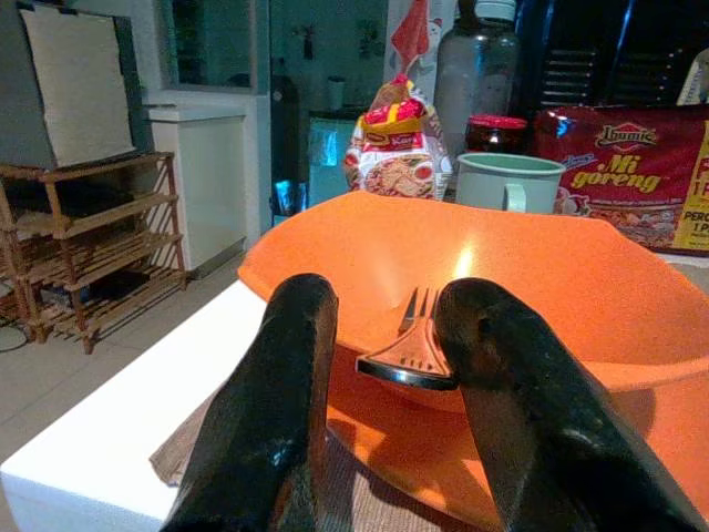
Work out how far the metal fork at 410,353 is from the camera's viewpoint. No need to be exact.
0.12 meters, roughly.
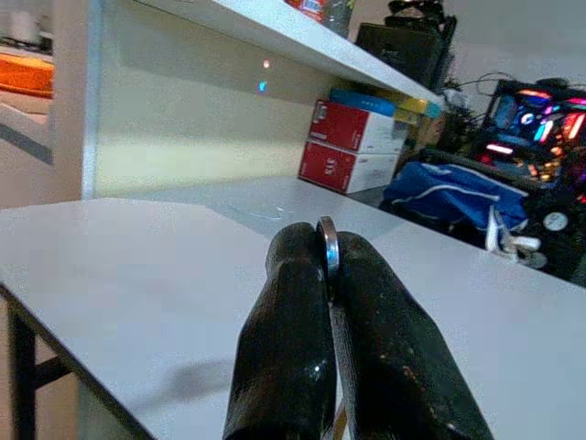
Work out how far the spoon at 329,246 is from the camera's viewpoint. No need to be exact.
0.08 meters, roughly.
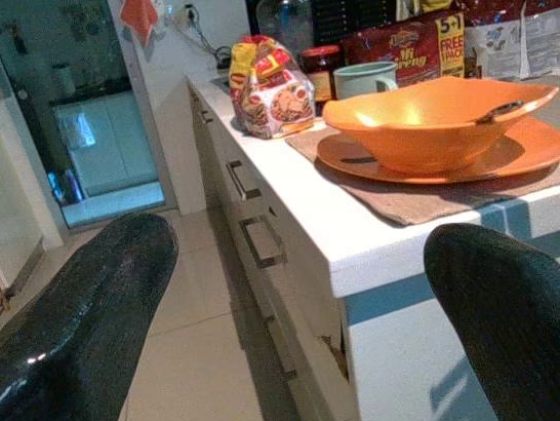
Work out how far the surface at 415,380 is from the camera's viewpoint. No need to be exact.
0.38 meters, roughly.
